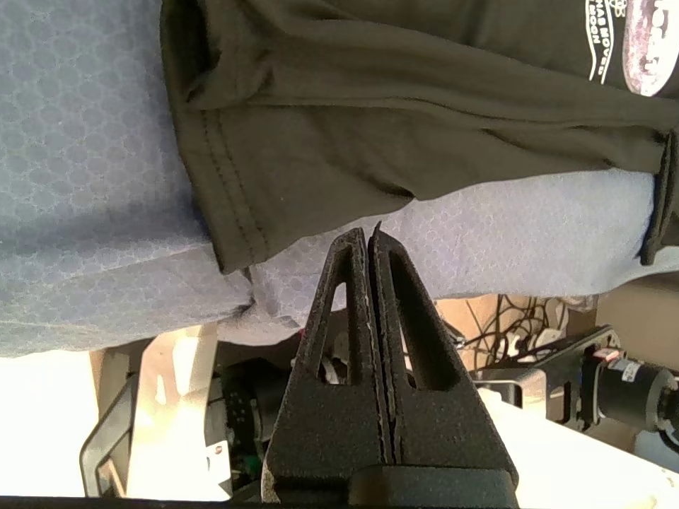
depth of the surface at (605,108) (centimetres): 34.6
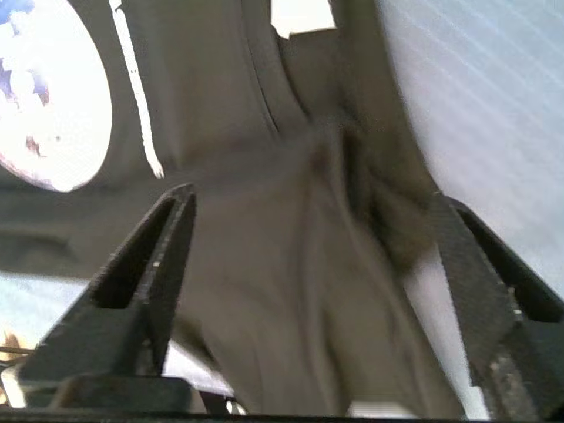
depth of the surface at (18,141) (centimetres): 25.3
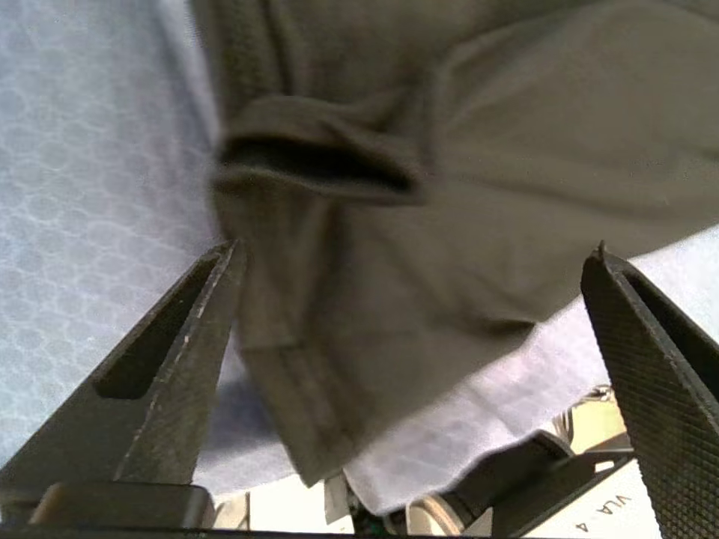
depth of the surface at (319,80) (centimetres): 15.7
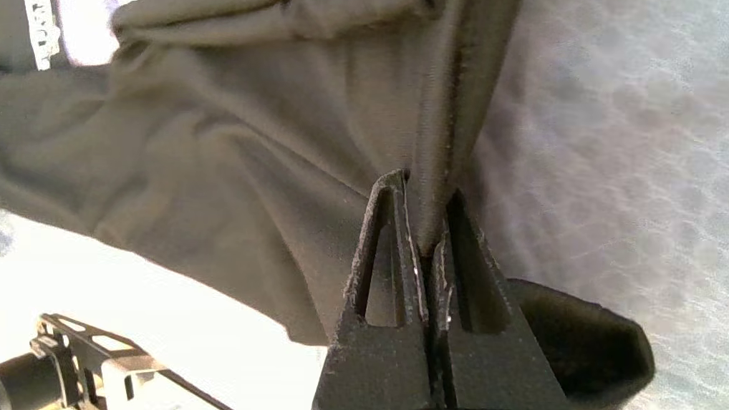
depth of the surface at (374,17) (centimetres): 15.3
